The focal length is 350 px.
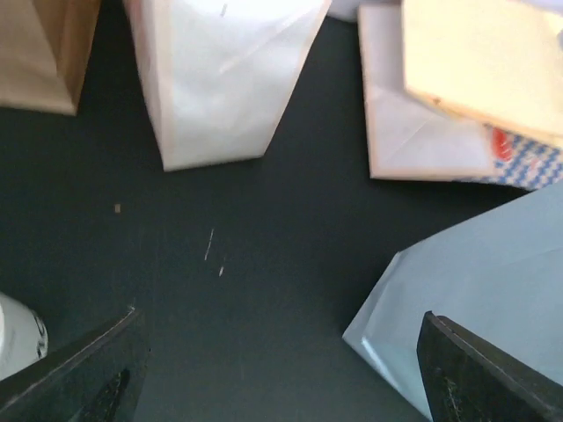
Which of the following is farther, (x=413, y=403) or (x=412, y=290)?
(x=413, y=403)

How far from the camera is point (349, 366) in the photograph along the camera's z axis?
1.093 feet

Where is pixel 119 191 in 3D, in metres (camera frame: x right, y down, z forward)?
(-0.160, -0.022, 0.337)

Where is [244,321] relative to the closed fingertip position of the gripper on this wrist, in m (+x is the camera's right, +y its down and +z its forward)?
(-0.036, 0.068, 0.228)

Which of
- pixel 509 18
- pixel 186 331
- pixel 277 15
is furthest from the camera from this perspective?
pixel 509 18

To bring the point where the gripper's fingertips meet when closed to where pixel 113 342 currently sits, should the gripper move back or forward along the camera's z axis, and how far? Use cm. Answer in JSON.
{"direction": "back", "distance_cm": 2.0}

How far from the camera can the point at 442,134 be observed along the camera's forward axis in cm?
42.2

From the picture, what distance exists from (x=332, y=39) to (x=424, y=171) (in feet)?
0.78

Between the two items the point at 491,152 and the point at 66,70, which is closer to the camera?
the point at 66,70

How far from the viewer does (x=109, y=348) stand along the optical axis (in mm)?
74

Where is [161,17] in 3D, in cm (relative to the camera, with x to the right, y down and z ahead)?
(-6.9, -11.3, 19.6)

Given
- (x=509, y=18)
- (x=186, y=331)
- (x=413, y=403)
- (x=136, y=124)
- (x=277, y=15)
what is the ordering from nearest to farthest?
(x=277, y=15)
(x=186, y=331)
(x=413, y=403)
(x=136, y=124)
(x=509, y=18)

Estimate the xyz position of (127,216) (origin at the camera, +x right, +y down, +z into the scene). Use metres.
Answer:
(-0.149, 0.003, 0.330)

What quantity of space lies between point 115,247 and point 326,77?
13.19 inches

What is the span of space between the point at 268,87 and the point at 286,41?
46 mm

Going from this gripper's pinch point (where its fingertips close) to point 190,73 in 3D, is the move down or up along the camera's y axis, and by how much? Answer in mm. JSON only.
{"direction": "up", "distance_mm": 132}

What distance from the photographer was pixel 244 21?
214mm

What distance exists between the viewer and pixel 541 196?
205 mm

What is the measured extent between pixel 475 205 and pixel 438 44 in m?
0.21

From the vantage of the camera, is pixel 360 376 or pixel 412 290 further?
pixel 360 376

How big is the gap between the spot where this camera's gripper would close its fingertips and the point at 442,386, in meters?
0.04

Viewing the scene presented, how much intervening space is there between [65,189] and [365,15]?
448mm

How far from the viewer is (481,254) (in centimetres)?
22.1

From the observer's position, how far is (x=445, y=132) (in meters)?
0.42

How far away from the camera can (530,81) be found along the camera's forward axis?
44.3 centimetres

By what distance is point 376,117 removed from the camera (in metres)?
0.43

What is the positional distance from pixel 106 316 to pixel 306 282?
18.6 centimetres
